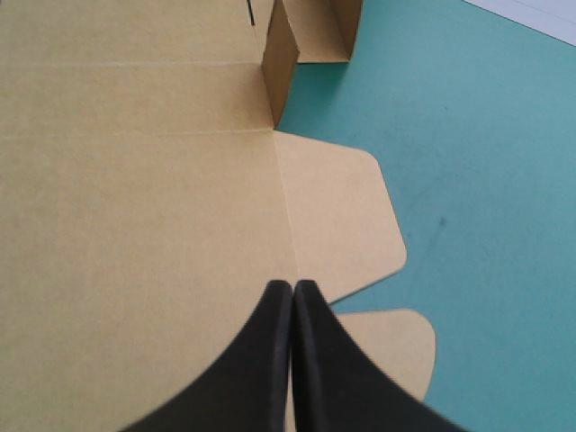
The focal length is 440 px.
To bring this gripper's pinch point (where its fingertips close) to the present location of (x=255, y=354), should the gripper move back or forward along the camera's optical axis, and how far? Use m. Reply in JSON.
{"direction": "back", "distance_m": 0.041}

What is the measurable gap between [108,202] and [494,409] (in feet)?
1.114

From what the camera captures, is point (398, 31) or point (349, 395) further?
point (398, 31)

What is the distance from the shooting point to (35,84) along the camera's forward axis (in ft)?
1.418

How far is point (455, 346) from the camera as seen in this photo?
347mm

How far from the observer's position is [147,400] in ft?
0.987

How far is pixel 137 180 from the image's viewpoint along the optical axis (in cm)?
38.9

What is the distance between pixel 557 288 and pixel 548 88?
0.852 ft

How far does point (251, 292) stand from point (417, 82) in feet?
1.023

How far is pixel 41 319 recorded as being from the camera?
1.049 feet

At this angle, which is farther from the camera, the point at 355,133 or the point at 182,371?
the point at 355,133

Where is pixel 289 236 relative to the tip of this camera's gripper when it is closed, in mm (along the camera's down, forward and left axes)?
(3, 256, -1)

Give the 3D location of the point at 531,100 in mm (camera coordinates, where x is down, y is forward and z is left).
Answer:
(-108, 512, -279)

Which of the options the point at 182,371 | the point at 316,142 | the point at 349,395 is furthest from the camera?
the point at 316,142

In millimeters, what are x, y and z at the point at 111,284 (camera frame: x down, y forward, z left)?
(68, 339, 133)

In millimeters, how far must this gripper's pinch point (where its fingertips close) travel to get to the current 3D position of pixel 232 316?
227

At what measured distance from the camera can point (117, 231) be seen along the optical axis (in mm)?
362

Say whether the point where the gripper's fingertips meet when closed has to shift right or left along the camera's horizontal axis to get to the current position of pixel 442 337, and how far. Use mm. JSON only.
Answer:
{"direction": "right", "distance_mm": 120}

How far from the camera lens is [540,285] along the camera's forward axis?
385mm

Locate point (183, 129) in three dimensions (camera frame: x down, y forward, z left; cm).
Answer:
(-6.3, 42.5, 9.9)

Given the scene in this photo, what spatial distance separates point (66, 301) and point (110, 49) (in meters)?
0.270

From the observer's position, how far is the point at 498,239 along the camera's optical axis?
0.405 m

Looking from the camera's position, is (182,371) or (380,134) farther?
(380,134)

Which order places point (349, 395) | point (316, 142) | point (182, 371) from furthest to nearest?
point (316, 142)
point (182, 371)
point (349, 395)

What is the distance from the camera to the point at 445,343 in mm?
348

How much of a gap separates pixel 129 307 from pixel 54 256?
7.3 centimetres

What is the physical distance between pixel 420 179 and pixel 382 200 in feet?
0.162
